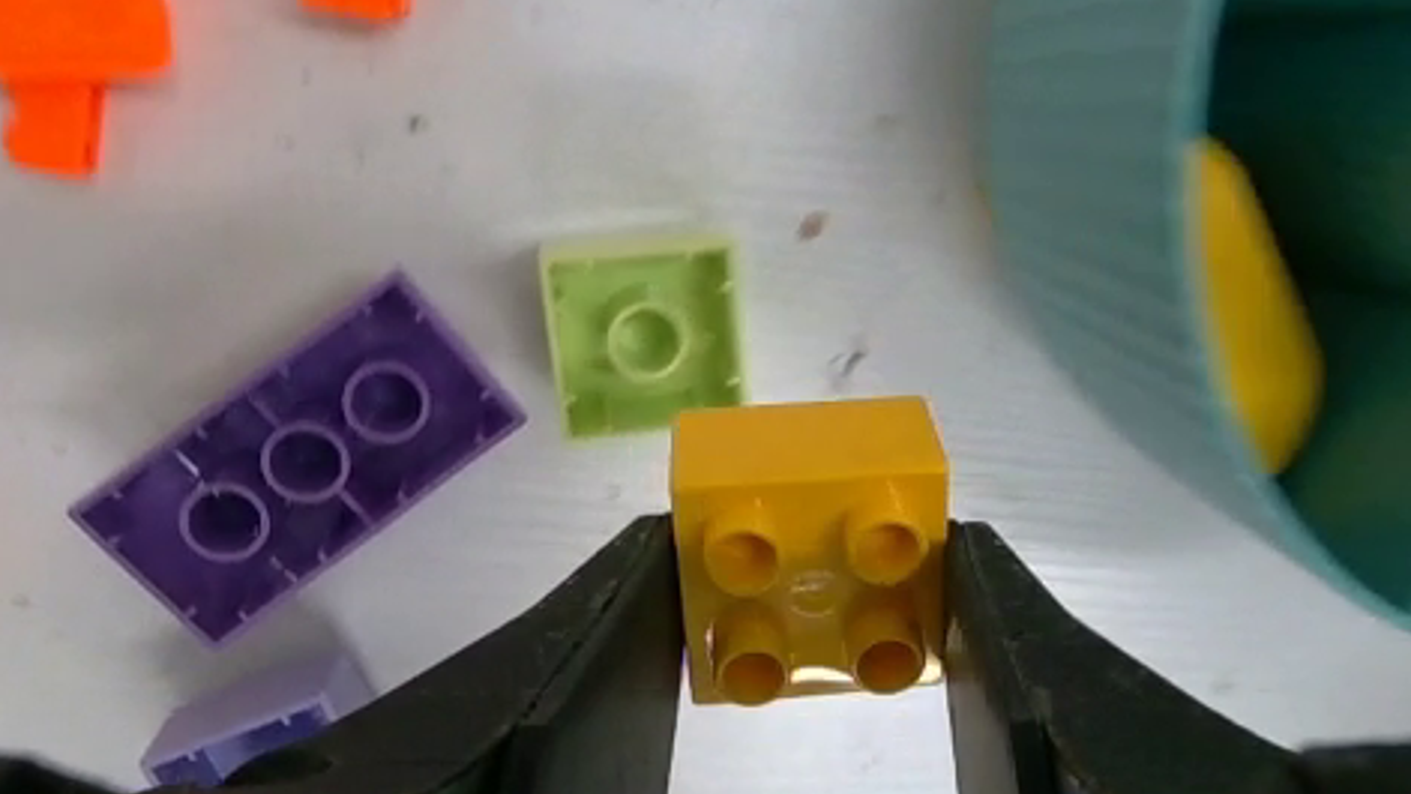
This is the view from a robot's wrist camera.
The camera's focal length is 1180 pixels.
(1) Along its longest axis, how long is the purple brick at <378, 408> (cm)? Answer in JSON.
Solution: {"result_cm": 6}
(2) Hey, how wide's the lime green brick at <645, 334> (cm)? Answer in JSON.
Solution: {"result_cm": 3}
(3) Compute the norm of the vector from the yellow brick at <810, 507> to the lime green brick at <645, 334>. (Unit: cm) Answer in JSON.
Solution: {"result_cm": 7}
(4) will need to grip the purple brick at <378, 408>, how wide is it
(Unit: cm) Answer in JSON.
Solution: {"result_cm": 3}
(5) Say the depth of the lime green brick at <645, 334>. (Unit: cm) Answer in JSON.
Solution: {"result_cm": 20}
